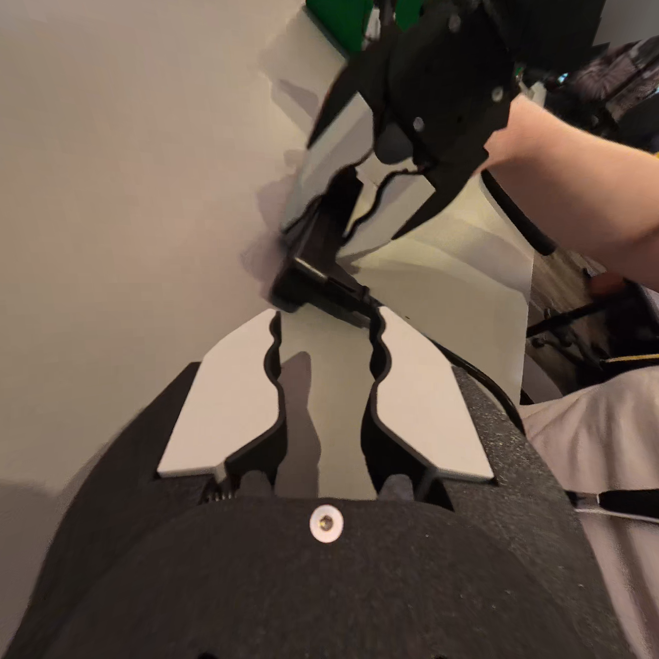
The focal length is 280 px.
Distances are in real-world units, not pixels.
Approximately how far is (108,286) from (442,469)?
169 mm

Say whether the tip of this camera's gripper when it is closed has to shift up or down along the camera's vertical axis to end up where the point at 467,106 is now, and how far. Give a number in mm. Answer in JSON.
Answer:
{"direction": "up", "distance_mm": 115}

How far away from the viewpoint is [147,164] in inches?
6.94

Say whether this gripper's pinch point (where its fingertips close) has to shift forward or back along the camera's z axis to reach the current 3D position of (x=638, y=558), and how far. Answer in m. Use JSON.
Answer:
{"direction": "forward", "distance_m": 0.041}

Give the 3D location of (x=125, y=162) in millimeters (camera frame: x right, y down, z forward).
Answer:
(-125, -103, 170)

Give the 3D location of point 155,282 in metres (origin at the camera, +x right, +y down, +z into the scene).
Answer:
(-0.097, -0.026, 0.154)

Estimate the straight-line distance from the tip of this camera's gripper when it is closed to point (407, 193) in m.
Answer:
0.101

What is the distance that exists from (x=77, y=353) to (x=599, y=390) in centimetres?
43.6

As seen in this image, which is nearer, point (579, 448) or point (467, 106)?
point (467, 106)

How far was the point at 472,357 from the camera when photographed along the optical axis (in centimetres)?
27.2

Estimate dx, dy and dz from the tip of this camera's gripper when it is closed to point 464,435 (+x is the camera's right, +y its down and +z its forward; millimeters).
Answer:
(35, 35, -74)

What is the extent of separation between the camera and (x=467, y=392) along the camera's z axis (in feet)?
0.270

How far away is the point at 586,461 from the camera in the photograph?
0.243 meters

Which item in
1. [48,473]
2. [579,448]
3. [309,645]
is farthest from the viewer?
[579,448]

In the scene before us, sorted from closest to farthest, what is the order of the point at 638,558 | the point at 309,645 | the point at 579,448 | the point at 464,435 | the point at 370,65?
the point at 309,645 → the point at 464,435 → the point at 370,65 → the point at 638,558 → the point at 579,448

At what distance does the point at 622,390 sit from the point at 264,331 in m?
0.350

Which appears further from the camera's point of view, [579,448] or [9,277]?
[579,448]

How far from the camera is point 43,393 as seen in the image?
117 millimetres

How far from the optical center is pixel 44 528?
104 millimetres

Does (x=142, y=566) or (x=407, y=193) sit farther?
(x=407, y=193)

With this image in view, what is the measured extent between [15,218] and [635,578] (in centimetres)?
41.7

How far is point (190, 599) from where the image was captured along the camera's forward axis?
0.041 meters

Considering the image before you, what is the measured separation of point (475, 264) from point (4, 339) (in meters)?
0.398

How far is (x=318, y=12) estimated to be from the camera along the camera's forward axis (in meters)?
0.365

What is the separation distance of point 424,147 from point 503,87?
4.5cm

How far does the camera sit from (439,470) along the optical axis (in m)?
0.062

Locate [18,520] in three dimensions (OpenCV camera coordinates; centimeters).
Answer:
(-11.4, 7.0, 10.2)
